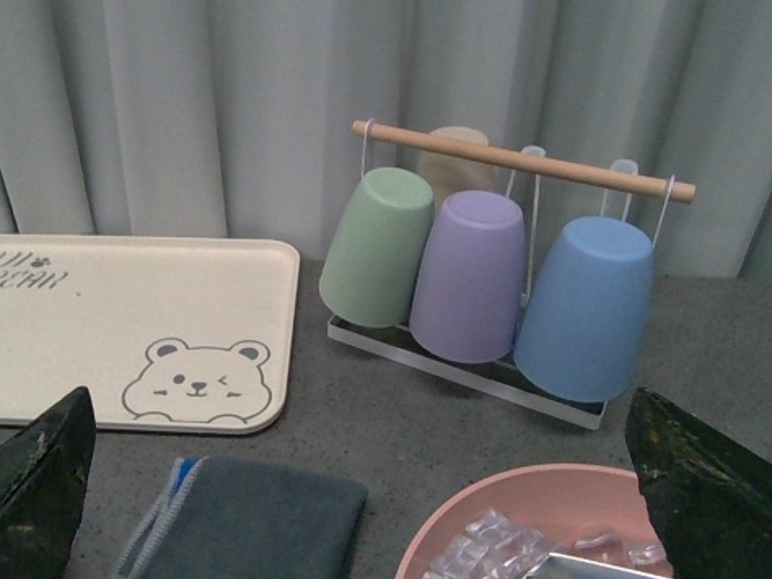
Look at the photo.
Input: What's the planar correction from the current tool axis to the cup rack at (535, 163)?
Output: Right by 173 millimetres / down by 113 millimetres
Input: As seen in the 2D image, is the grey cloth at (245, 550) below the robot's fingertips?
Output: Yes
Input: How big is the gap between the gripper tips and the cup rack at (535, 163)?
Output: 436 millimetres
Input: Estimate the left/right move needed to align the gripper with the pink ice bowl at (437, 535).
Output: Right by 61 millimetres
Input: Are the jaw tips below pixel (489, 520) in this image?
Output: No
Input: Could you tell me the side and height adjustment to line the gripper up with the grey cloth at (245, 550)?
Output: Left by 37 millimetres / down by 270 millimetres
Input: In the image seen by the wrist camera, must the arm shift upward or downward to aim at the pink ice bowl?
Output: Down
